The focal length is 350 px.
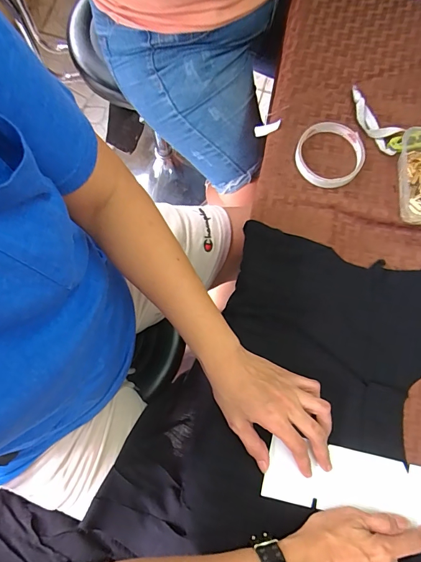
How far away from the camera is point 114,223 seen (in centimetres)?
36.4

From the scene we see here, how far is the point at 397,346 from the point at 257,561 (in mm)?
278

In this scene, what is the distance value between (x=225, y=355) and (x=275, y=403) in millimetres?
73

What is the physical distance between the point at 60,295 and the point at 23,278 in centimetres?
3.8

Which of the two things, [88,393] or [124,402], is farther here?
[124,402]

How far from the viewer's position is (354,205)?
453 millimetres

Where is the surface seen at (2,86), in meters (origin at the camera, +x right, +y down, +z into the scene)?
(-0.134, -0.120, 0.255)

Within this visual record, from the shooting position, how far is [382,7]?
0.55 m

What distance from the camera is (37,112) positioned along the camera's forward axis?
279 mm

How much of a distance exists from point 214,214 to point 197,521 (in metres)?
0.45

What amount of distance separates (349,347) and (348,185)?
203 millimetres

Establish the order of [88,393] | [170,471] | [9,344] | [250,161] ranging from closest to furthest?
1. [9,344]
2. [88,393]
3. [170,471]
4. [250,161]

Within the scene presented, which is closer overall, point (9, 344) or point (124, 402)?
point (9, 344)

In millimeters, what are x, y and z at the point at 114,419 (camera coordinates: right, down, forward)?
(-139, 213, 497)

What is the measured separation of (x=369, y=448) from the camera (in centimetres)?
37.0

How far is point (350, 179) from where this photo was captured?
1.488 feet

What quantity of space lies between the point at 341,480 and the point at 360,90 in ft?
1.60

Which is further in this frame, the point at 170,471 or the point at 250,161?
the point at 250,161

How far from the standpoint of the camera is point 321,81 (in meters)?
0.51

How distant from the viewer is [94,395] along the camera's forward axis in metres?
0.44

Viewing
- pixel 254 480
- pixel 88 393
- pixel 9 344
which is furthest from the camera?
pixel 88 393

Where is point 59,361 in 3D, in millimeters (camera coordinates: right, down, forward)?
(-136, 79, 315)

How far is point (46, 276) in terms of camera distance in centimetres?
29.0
